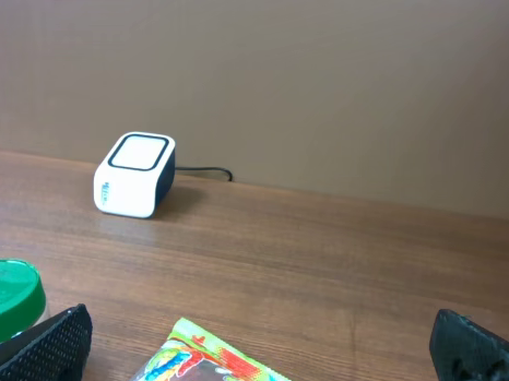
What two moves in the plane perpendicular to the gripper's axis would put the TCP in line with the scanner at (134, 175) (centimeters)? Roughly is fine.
The in-plane displacement from the gripper axis to the scanner at (134, 175) amounts to 17 centimeters left and 10 centimeters down.

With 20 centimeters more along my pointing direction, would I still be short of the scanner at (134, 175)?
Yep.

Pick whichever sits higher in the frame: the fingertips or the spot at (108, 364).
The fingertips are higher in the frame.

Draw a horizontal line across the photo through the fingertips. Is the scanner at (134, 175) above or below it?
The scanner at (134, 175) appears above the fingertips in the photo.

